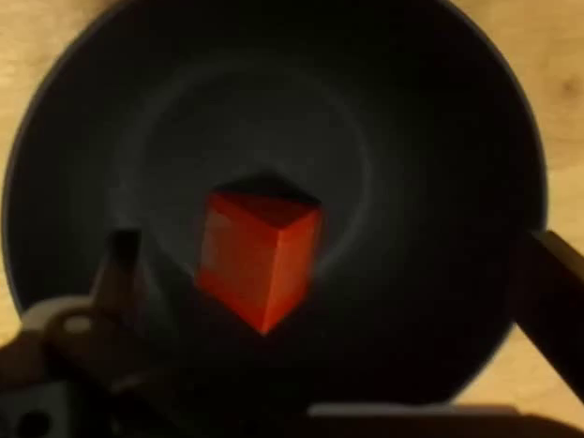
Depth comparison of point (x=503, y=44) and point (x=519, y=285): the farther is point (x=503, y=44).
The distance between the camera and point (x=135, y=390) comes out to 8.9 centimetres.
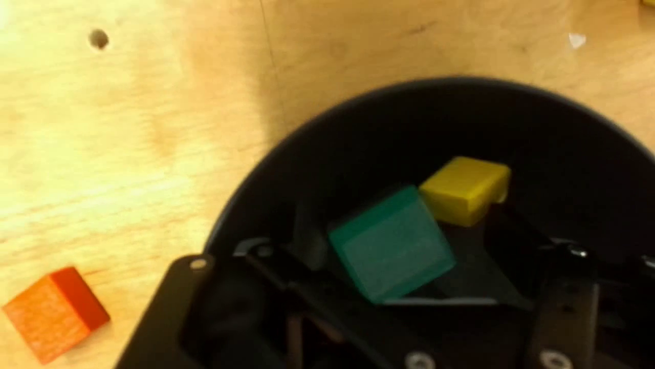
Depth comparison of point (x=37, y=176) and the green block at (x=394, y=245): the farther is point (x=37, y=176).
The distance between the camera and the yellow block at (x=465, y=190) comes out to 14.4 centimetres.
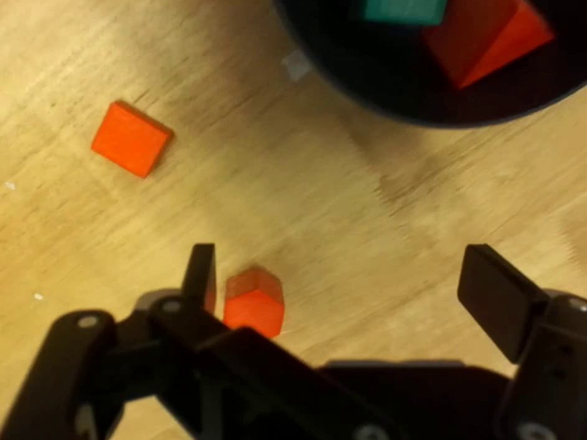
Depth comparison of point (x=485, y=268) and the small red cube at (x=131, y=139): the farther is the small red cube at (x=131, y=139).
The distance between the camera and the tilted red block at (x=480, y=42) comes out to 21.2 centimetres.
